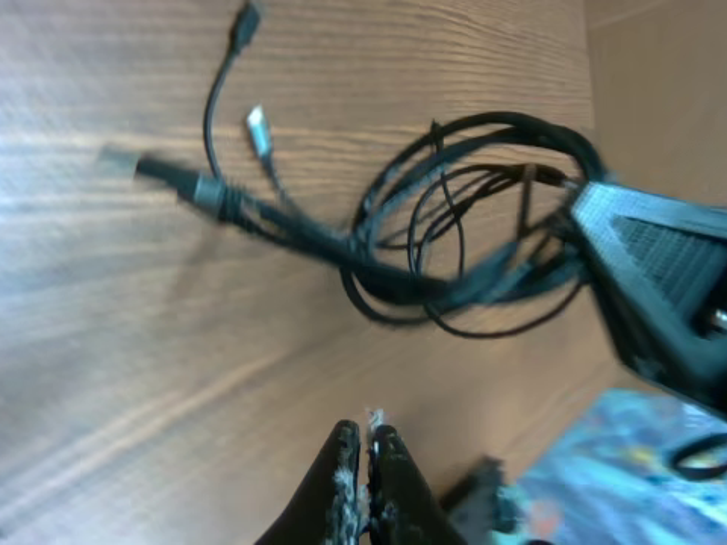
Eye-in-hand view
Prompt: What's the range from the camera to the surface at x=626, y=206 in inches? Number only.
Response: 6.3

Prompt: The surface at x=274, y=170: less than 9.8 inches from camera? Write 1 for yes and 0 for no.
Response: 0

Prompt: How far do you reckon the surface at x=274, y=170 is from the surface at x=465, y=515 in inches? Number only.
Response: 14.8

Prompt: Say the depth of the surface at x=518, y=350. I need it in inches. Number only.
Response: 23.8

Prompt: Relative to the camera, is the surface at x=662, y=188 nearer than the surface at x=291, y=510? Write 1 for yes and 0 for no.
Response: 0

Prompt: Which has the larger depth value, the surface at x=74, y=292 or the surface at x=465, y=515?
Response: surface at x=465, y=515

